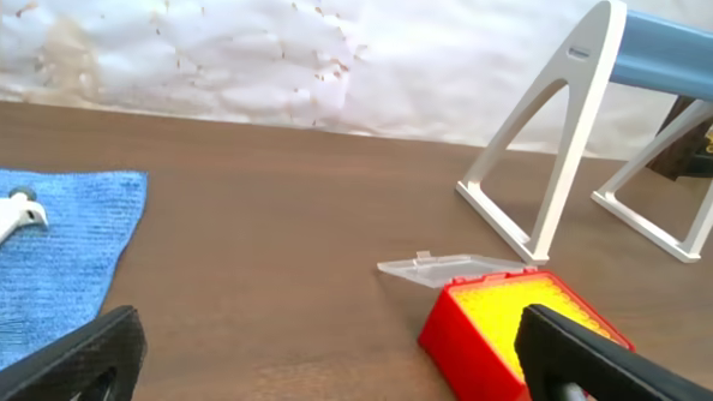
Q: How far do the fingertips need to slide left or right to match up with the blue cloth at 31,294?
A: 212 millimetres left.
Q: What distance is the blue cloth at 31,294 from the camera at?
A: 271 millimetres.
